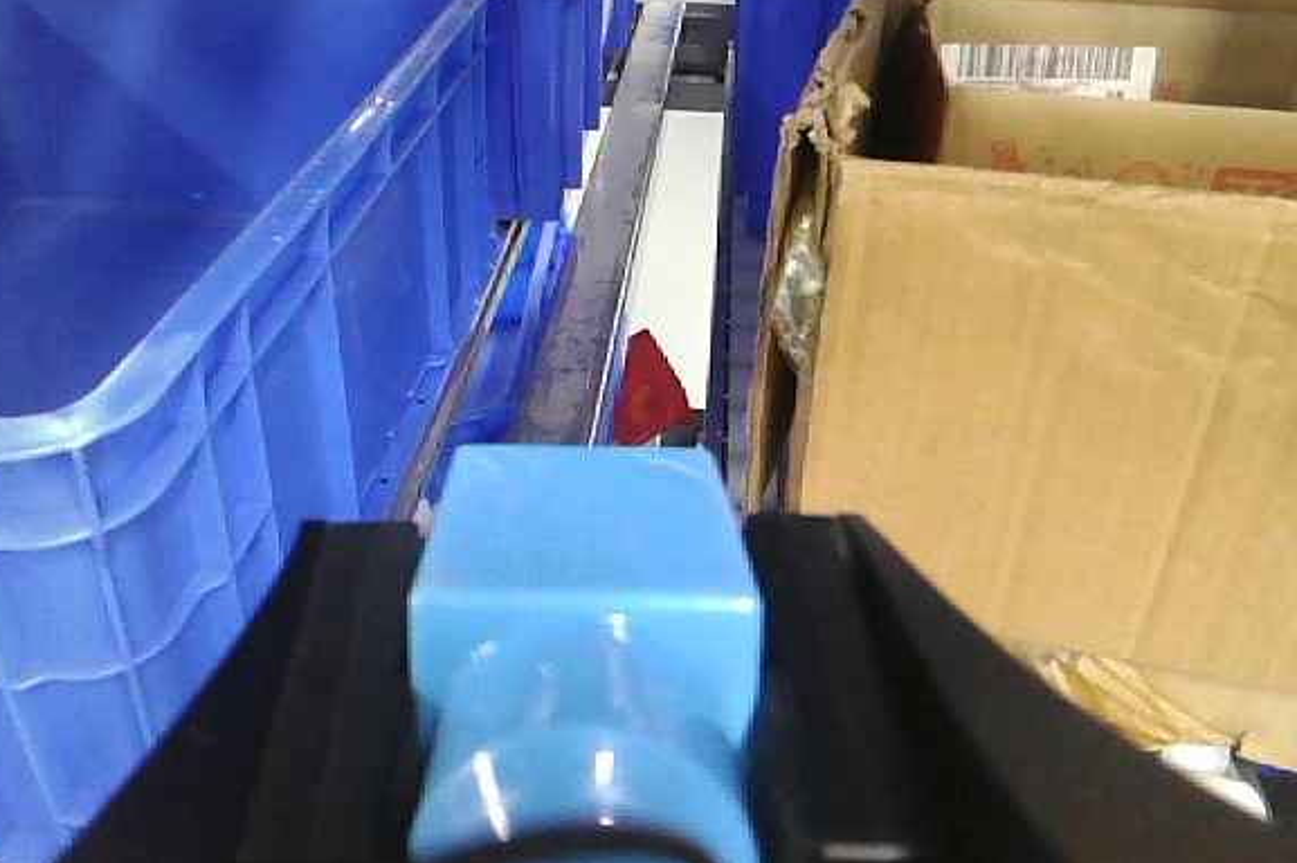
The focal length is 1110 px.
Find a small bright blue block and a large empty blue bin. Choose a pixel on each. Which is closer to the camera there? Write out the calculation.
Small bright blue block: pixel (578, 549), depth ~ 9.7 cm
Large empty blue bin: pixel (198, 360), depth ~ 27.2 cm
Depths: 9.7 < 27.2
Answer: small bright blue block
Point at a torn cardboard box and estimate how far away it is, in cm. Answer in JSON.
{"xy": [1028, 360], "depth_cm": 32.0}
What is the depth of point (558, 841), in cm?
7.5
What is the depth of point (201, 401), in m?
0.28
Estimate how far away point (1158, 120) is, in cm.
43.2
